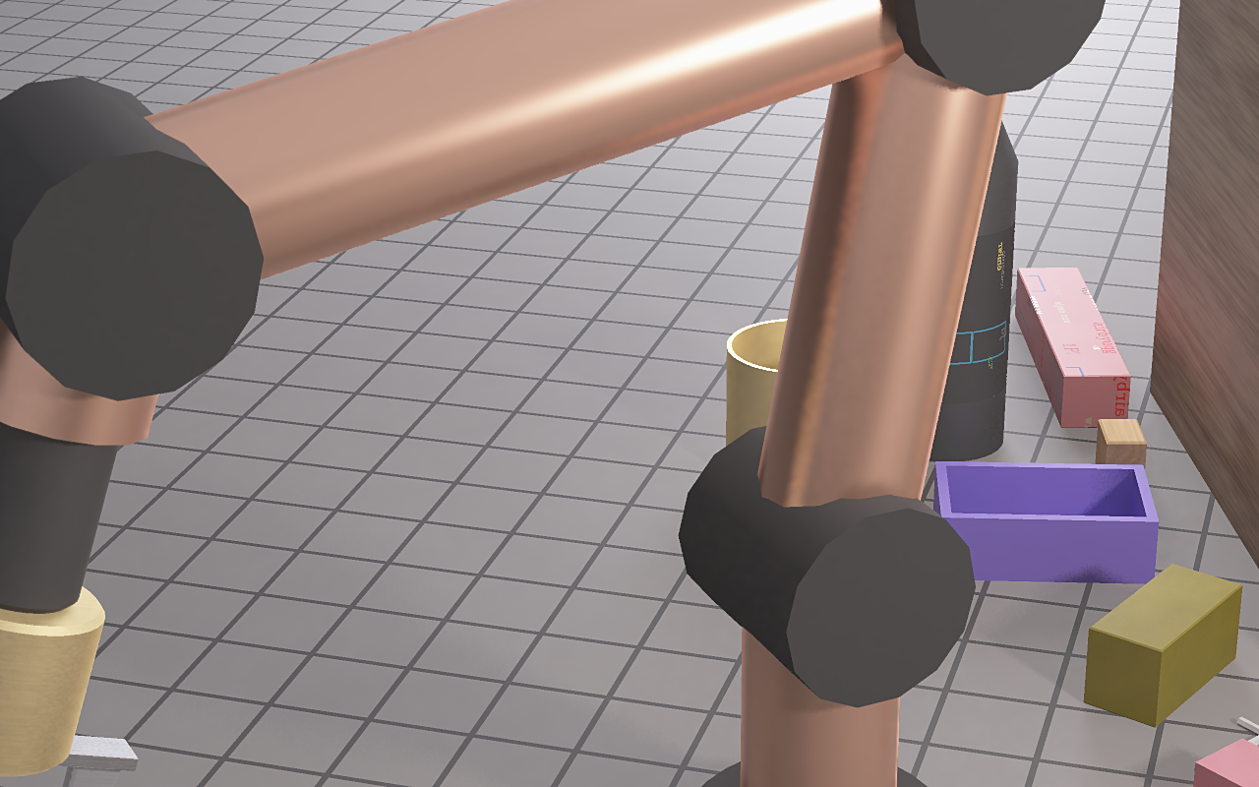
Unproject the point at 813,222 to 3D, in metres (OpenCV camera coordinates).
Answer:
(0.077, -0.072, 1.100)

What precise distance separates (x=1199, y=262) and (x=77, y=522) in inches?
33.66

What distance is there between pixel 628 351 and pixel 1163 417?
36.8cm

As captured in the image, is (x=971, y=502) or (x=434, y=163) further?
(x=971, y=502)

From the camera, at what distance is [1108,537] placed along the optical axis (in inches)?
58.41

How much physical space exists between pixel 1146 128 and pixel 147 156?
149.6 centimetres

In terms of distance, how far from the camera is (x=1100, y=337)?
1735 millimetres

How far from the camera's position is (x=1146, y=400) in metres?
1.732

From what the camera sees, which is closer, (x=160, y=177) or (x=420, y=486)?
(x=160, y=177)

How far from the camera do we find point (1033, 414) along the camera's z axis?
1713 mm

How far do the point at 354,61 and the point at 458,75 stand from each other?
4.0cm

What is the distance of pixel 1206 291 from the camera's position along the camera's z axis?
5.251 ft

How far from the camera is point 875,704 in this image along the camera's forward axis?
115.7 centimetres

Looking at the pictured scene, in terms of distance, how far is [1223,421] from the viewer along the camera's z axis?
5.161ft

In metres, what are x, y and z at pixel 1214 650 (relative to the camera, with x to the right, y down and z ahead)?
(0.309, 0.136, 1.386)

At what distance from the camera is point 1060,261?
1973mm

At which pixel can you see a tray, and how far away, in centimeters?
[1051, 520], 148.2 centimeters

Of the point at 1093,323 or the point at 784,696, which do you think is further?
the point at 1093,323
